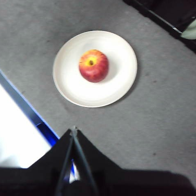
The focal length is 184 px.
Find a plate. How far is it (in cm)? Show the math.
Location: (76, 86)
Edges: (52, 69), (137, 69)
Apparent size = 137 - 52 = 85 px
Actual size ~ 20.5 cm
Distance = focal length * actual size / apparent size = 184 * 20.5 / 85 = 44.4 cm
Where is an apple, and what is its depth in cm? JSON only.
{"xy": [93, 66], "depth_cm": 40.5}
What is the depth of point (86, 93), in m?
0.450
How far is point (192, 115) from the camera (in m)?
0.402
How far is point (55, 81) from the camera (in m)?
0.456
